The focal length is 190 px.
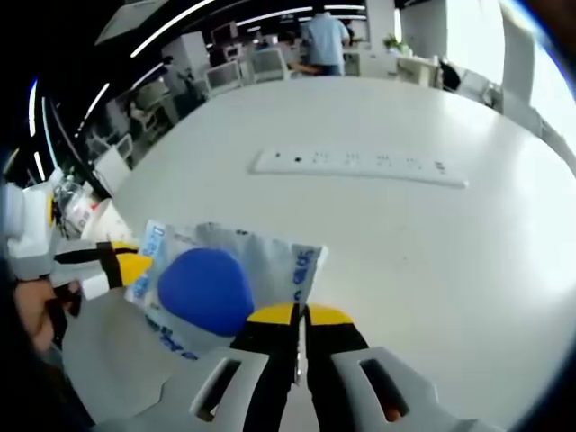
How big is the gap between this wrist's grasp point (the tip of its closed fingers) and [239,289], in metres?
0.06

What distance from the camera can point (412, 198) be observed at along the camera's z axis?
0.18 m

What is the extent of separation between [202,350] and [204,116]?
0.61m

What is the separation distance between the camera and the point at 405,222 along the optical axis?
16.3cm

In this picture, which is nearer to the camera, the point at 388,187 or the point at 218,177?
the point at 388,187

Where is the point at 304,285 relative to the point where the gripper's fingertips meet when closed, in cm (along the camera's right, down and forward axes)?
(-0.6, -0.9, 0.0)

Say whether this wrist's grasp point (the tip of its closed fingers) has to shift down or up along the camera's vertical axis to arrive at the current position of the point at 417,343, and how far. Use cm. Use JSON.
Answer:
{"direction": "down", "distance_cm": 3.8}

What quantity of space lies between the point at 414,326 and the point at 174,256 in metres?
0.23

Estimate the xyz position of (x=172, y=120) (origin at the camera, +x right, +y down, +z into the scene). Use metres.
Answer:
(-2.511, -2.001, 2.858)

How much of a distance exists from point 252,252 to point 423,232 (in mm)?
159

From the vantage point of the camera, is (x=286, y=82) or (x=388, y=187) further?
(x=286, y=82)

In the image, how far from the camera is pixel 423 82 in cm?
214.3

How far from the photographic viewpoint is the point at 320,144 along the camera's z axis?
0.26m

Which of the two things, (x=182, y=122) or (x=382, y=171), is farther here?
(x=182, y=122)

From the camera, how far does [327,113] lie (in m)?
0.33

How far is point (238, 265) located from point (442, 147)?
0.34m

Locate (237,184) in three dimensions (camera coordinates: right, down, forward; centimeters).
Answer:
(-7.7, -4.4, 23.6)

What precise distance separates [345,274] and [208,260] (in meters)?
0.12

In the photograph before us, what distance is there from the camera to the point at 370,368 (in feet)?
0.16

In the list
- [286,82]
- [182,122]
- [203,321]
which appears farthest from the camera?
[286,82]

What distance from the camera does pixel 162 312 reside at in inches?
5.33

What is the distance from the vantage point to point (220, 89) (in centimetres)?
181.6

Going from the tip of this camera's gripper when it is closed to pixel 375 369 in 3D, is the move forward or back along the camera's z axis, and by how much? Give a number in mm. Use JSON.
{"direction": "back", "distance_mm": 80}

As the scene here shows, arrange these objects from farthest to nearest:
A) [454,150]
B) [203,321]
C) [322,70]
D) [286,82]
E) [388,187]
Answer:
[322,70], [286,82], [454,150], [388,187], [203,321]

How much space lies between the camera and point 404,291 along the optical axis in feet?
0.42

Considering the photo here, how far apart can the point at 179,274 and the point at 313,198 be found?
0.16m

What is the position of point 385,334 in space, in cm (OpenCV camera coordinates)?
(6.5, 8.5, 11.0)
